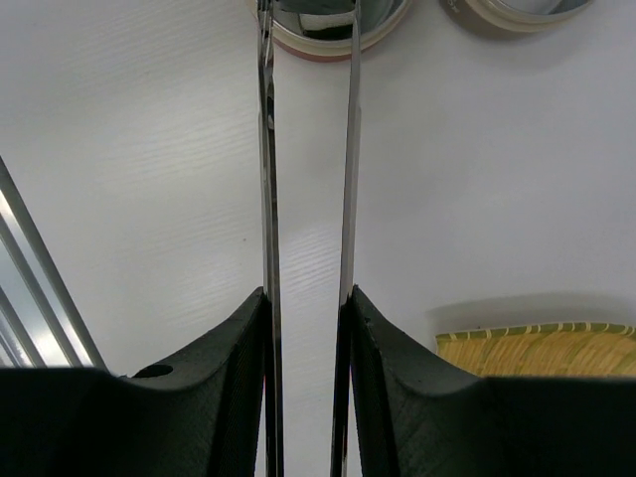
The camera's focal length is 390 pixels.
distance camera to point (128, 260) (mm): 319
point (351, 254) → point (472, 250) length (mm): 103
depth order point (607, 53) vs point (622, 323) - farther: point (622, 323)
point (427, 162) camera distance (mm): 307
